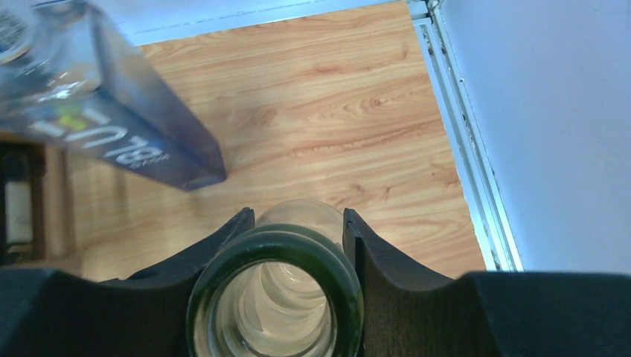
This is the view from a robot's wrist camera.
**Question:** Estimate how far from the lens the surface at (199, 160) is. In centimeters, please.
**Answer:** The camera is 31.1 centimeters from the surface at (199, 160).

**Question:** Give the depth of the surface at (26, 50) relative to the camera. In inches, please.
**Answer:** Somewhere near 5.3 inches.

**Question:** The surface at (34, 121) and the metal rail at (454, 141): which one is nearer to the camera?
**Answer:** That's the surface at (34, 121).

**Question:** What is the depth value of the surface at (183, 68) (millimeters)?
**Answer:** 443 millimeters from the camera.

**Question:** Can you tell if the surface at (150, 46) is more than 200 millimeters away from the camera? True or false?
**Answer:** true

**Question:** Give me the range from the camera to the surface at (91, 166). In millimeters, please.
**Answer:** 414 millimeters.

